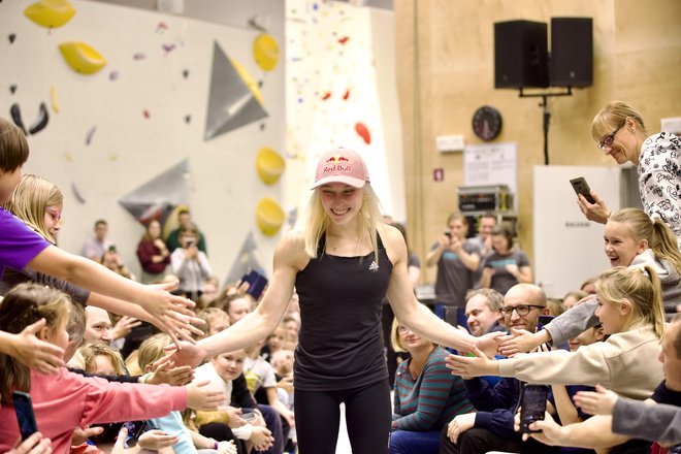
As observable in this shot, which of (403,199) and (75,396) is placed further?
(403,199)

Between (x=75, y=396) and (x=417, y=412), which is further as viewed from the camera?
(x=417, y=412)

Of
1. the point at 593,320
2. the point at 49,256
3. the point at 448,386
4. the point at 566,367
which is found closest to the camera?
the point at 49,256

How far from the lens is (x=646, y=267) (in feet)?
12.3

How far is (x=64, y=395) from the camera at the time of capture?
293cm

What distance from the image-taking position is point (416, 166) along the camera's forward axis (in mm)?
13031

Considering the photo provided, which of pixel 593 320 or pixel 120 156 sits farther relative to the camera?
pixel 120 156

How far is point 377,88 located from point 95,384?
1060 centimetres

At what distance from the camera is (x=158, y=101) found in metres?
12.0

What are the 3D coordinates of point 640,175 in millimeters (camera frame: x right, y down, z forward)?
(1367, -233, 4363)

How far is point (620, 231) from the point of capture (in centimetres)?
425

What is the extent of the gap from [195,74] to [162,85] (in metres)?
0.53

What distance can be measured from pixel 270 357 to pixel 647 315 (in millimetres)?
4101

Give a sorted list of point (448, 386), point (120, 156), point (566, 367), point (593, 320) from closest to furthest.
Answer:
1. point (566, 367)
2. point (593, 320)
3. point (448, 386)
4. point (120, 156)

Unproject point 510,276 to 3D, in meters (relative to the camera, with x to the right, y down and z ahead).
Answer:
(1.63, 0.47, 9.20)

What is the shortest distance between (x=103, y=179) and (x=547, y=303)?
7.21 metres

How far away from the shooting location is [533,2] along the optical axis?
11.9m

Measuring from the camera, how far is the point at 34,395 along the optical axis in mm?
2883

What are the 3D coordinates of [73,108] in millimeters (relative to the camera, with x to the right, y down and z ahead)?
(-3131, -1387, 11234)

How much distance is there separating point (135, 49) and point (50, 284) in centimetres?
844

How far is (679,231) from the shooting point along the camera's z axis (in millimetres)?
4301

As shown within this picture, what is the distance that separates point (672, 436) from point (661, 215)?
161 centimetres

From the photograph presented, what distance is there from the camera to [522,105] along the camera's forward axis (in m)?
12.0
